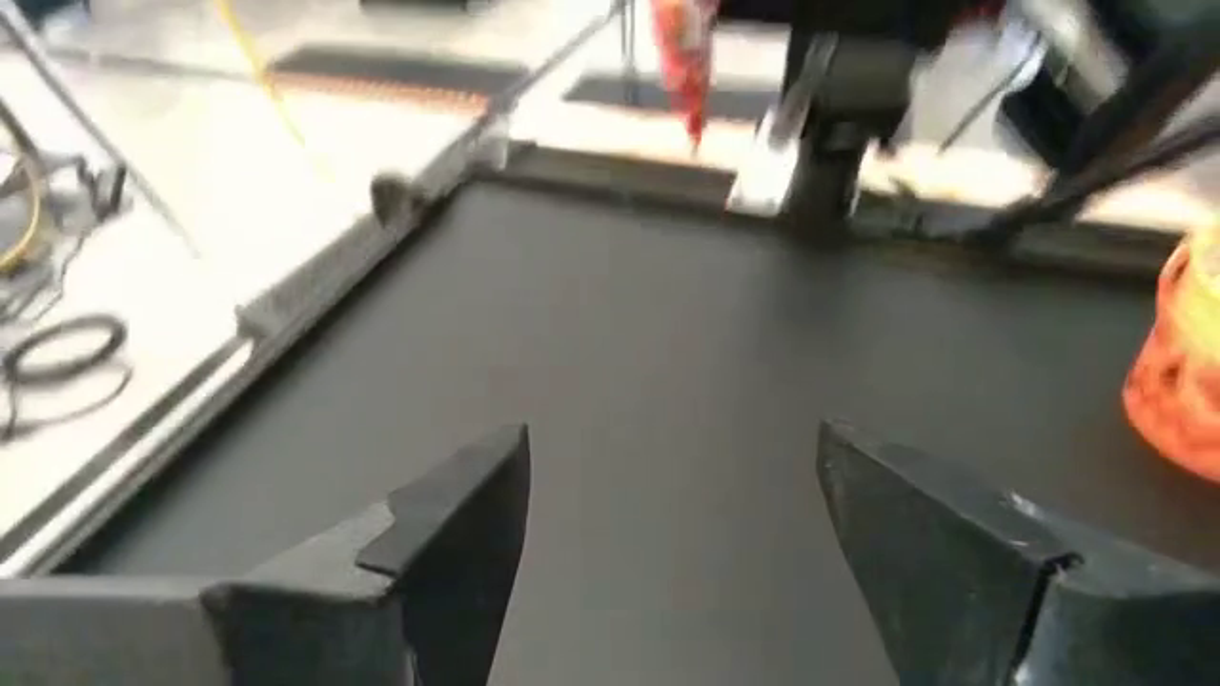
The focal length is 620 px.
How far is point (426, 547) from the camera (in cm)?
6.5
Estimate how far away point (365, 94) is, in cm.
310.8
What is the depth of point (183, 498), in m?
0.411
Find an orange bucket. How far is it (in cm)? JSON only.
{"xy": [1171, 389], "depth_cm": 37.6}
